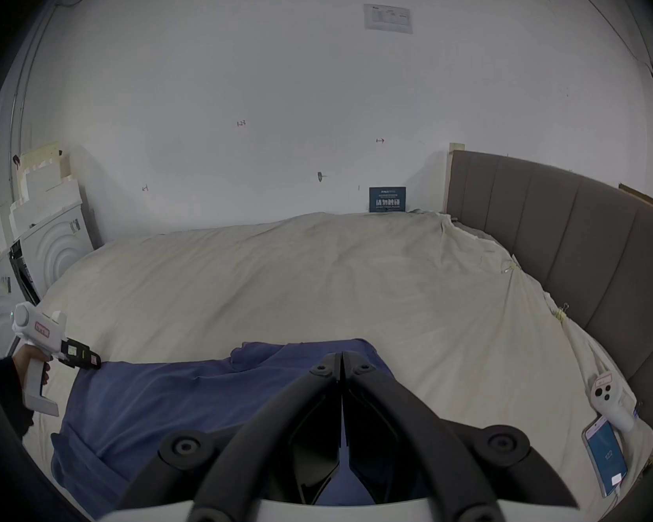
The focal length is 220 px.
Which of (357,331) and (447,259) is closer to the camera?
(357,331)

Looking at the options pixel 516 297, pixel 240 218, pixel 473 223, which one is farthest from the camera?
pixel 240 218

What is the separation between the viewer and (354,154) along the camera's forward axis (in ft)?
2.969

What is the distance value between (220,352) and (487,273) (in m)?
0.610

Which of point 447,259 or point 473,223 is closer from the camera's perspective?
point 447,259

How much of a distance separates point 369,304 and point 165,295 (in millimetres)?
522

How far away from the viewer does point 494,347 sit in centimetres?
28.2

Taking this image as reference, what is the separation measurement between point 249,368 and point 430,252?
20.82 inches

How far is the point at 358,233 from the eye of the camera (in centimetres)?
74.8

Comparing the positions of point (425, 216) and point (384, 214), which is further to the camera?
point (384, 214)

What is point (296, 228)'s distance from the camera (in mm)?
844

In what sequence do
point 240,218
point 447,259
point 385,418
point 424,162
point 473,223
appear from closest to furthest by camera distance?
point 385,418
point 447,259
point 473,223
point 424,162
point 240,218

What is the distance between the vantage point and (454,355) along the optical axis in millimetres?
294

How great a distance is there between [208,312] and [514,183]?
84.6 cm

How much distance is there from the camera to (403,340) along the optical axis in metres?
0.344

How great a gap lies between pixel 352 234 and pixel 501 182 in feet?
1.699

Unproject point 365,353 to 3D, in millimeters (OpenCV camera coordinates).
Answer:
(55, 137, 308)

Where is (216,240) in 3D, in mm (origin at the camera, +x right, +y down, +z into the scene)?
(-439, -81, 823)

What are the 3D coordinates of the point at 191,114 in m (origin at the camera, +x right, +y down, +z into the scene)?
(-0.655, -0.679, 0.783)

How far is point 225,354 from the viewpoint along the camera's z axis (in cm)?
34.7

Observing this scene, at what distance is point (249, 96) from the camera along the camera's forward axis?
0.769 m

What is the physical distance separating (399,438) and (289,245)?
0.685 m

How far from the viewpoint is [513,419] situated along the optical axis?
0.583ft
